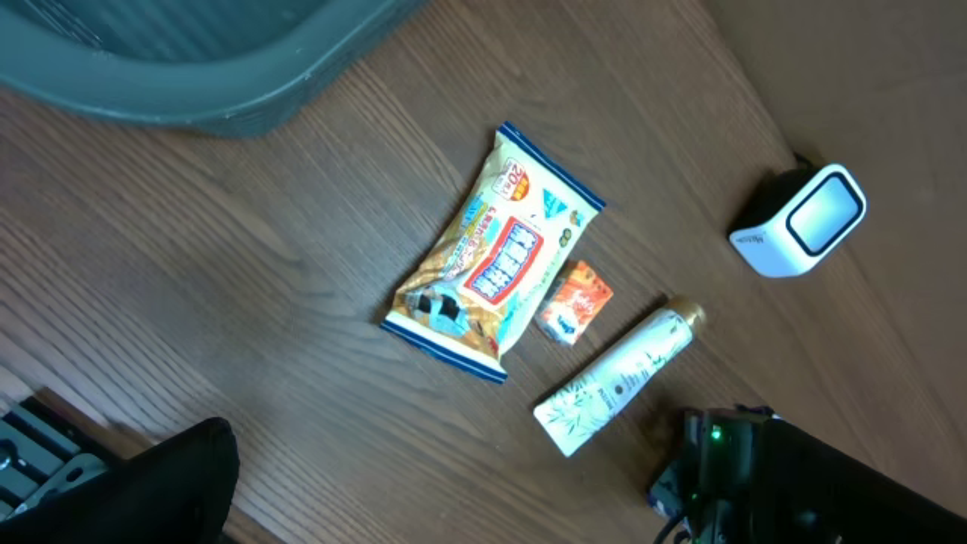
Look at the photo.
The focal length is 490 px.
Query: How far is the white barcode scanner at (x=804, y=210) to the orange packet at (x=579, y=296)?
Result: The real-world distance between the white barcode scanner at (x=804, y=210) and the orange packet at (x=579, y=296) is approximately 28.6 centimeters.
Query: How long is the orange packet in reality?
Result: The span of the orange packet along its longest direction is 7.9 centimeters.
